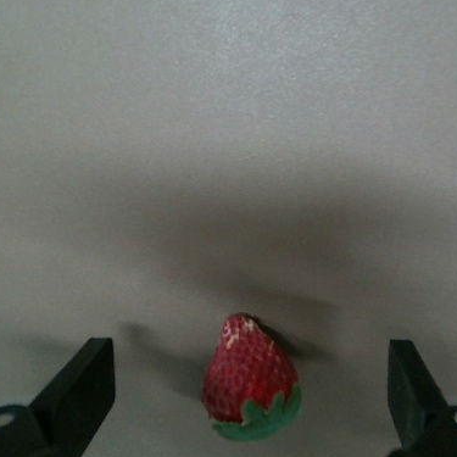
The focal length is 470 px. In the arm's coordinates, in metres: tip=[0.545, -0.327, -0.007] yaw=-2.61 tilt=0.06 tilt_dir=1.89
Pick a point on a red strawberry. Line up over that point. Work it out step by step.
Red strawberry: at (251, 397)
Going straight down, the gripper lands at: (252, 350)
Gap right in the image ≈ 0.001 m
Gap up in the image ≈ -0.004 m
Image right, in the arm's axes = (cos(yaw), sin(yaw)) = (cos(-2.61), sin(-2.61)) = (-0.862, -0.507)
Image up, in the arm's axes = (-sin(yaw), cos(yaw)) = (0.507, -0.862)
Move = gap right × image right + gap up × image up = 0.001 × (-0.862, -0.507) + (-0.004) × (0.507, -0.862) = (-0.003, 0.003) m
Target = tip + move = (0.545, -0.327) + (-0.003, 0.003) = (0.542, -0.324) m
Distance to move = √((-0.003)² + 0.003²) = 0.004 m
Already lined up (within 0.02 m)? 0.004 < 0.02, so yes
